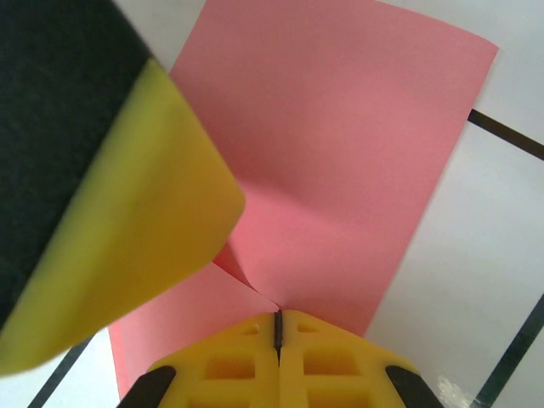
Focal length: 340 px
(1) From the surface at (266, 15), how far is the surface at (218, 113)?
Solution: approximately 39 millimeters
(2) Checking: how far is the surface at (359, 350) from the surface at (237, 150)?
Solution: approximately 69 millimeters
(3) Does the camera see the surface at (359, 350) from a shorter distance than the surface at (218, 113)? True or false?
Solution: true
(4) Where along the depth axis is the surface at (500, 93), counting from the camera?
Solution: approximately 98 millimeters
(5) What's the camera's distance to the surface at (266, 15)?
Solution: approximately 116 millimeters
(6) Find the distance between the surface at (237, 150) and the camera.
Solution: approximately 108 millimeters
